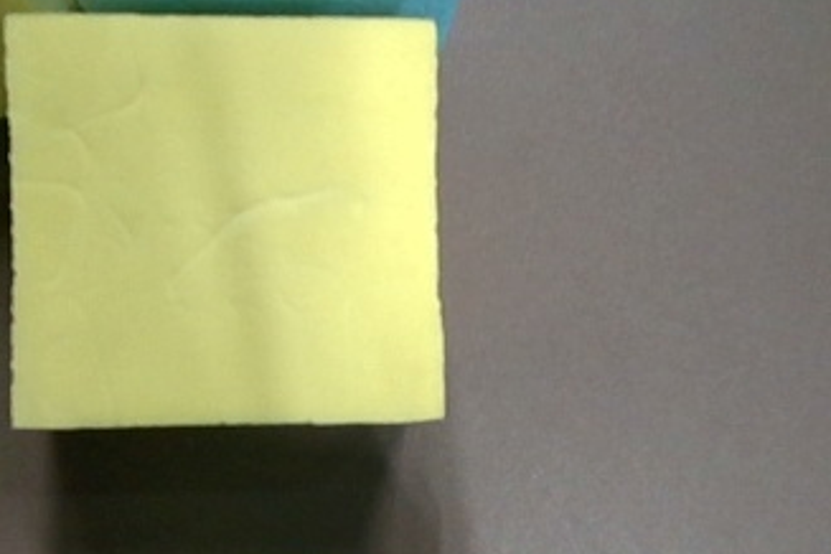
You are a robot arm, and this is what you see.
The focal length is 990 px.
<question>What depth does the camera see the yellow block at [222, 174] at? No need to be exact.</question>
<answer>About 14cm from the camera.</answer>
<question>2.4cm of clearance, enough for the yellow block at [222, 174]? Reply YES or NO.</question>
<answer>NO.</answer>
